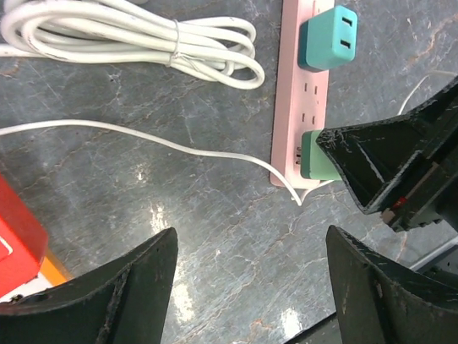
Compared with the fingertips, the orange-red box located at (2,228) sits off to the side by 0.104 m to the left.
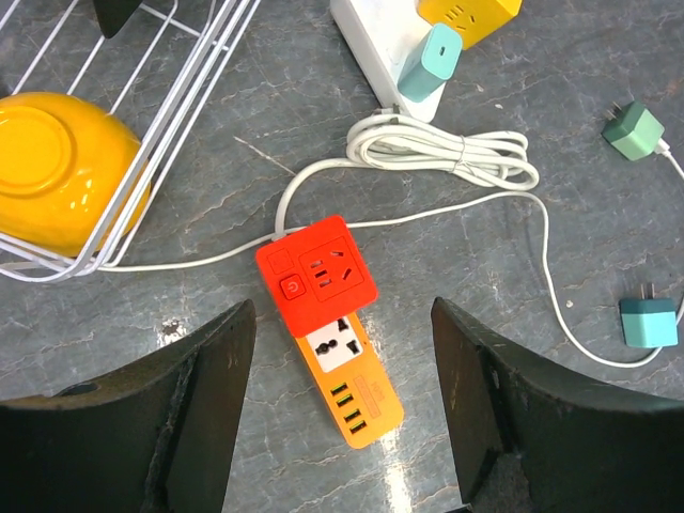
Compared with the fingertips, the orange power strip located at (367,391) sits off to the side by 0.016 m to the right.
